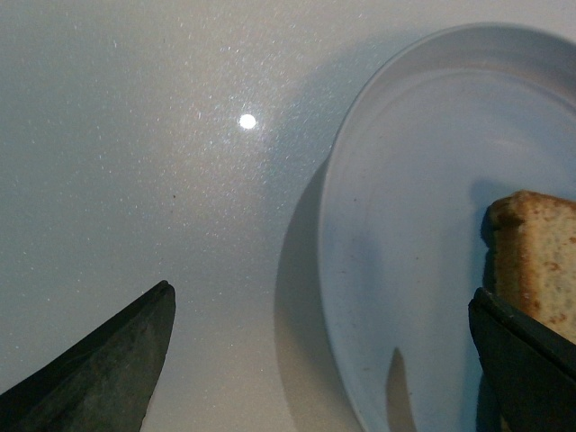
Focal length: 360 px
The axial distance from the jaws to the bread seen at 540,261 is 0.029m.
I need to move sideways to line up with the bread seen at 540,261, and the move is 0.085m to the right.
